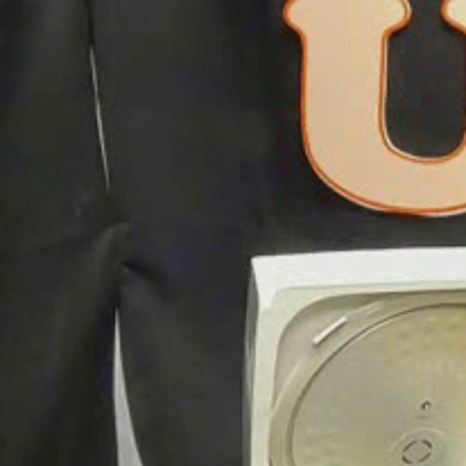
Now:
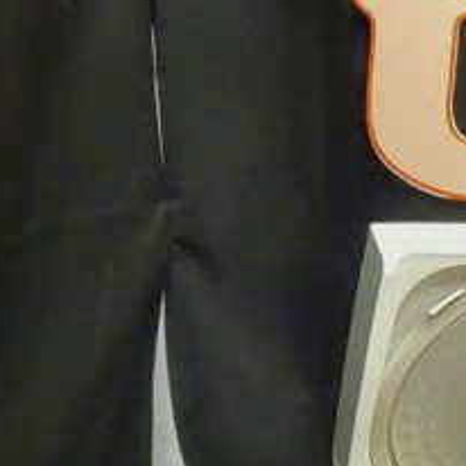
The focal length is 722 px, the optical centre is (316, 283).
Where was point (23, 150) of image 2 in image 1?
out of view
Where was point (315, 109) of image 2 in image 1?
[255, 126]
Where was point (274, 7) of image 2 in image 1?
[209, 27]
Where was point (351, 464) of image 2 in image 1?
out of view
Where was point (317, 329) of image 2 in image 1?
hidden
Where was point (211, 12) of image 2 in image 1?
[146, 35]
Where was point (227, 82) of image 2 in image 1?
[165, 104]
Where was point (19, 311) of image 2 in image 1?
out of view
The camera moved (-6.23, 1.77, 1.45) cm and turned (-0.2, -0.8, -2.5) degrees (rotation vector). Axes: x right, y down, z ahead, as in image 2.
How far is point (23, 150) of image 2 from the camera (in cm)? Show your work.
Same point in image 1: out of view, so can't triangulate
Depth ≈ 71.9 cm
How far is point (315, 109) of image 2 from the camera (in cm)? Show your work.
Same point in image 1: (255, 126)
Lens distortion: too large to triangulate
Depth ≈ 94.8 cm
